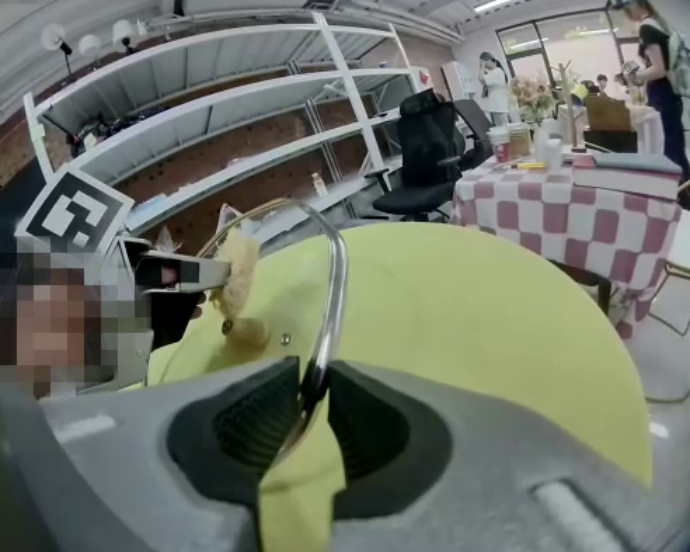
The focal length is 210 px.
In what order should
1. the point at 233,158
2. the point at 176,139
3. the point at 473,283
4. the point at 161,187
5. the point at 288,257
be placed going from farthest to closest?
the point at 233,158 → the point at 161,187 → the point at 176,139 → the point at 288,257 → the point at 473,283

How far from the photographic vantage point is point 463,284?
0.704ft

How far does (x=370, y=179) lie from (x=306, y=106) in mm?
1028

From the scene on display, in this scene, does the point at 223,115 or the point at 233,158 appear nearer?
the point at 223,115

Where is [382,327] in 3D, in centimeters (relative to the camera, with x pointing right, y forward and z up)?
(3.7, 21.0, -5.1)

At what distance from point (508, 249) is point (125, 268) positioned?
371mm

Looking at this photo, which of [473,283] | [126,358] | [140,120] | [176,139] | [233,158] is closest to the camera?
[126,358]

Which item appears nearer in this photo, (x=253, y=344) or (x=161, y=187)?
(x=253, y=344)

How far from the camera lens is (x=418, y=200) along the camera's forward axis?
1255mm

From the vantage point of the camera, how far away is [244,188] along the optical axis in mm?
1559

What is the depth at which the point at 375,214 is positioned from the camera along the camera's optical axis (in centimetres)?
215.1

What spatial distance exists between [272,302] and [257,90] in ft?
4.27

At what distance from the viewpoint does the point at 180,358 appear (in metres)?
0.25

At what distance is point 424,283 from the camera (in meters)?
0.24

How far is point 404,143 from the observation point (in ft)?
4.93

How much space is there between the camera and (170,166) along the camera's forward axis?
112.7 cm

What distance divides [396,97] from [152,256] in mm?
2793

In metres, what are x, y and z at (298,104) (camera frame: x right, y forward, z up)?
(-0.393, 1.555, 1.584)

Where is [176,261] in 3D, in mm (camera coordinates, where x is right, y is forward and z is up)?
(-143, 146, 9)

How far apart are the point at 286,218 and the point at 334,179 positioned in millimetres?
981

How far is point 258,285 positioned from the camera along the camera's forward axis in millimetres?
367

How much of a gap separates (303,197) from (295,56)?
53.78 inches

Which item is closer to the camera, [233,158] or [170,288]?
[170,288]
